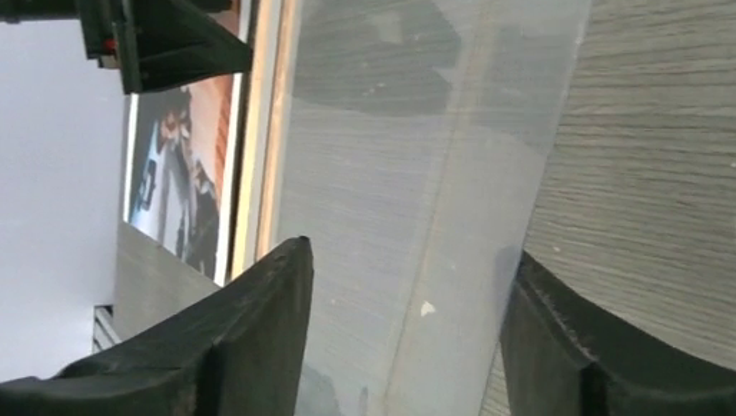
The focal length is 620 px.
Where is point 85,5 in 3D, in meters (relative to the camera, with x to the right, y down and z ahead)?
(-0.160, -0.116, 0.359)

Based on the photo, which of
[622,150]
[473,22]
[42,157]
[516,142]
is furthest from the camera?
[42,157]

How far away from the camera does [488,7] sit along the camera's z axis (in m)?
0.244

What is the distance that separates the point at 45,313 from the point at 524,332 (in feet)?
2.811

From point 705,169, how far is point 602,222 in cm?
3.9

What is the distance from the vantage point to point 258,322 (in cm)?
9.9

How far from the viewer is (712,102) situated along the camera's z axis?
0.172m

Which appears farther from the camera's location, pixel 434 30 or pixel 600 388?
pixel 434 30

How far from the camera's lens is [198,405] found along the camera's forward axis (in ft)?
0.241

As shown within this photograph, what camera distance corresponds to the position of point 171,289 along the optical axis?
0.588 m

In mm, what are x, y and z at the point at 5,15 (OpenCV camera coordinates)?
(-204, -110, 359)

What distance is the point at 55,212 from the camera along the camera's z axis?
0.814 meters

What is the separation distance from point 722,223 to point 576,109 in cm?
6.4

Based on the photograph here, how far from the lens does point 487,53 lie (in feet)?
0.803

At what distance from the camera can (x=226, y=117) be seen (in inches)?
18.71

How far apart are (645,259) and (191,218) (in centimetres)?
41.6

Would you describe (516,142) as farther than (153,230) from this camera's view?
No
